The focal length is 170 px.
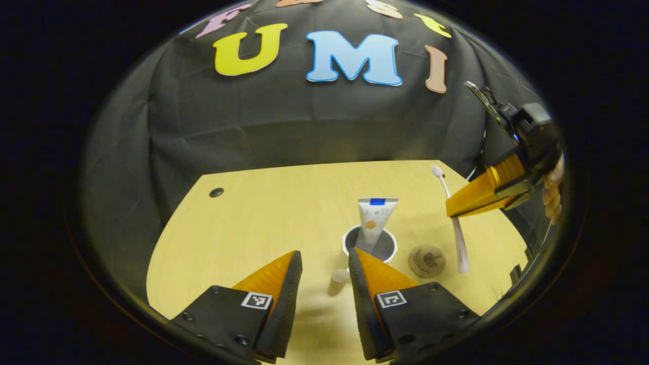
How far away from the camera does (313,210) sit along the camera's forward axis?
17.29 inches

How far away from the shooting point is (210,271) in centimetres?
24.0

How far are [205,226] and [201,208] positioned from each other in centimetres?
10.8

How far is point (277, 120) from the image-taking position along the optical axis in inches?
24.30

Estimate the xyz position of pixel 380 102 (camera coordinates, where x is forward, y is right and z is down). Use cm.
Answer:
(60.6, 25.0, -42.2)

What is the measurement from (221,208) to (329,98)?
62.6 centimetres

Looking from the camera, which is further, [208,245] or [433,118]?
[433,118]

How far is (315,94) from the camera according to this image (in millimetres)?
572

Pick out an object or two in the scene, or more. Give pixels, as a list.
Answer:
- toothpaste (374, 223)

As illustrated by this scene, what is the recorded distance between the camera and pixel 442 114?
0.642m

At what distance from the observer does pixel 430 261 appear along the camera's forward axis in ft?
0.881

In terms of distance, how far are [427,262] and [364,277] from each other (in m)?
0.291

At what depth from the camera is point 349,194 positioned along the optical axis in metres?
0.505

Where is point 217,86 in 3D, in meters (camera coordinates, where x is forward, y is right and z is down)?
(0.461, -0.464, -0.487)

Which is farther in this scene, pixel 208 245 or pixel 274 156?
pixel 274 156

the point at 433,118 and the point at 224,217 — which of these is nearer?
the point at 224,217

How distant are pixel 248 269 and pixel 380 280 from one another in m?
0.288

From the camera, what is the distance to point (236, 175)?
60.9cm
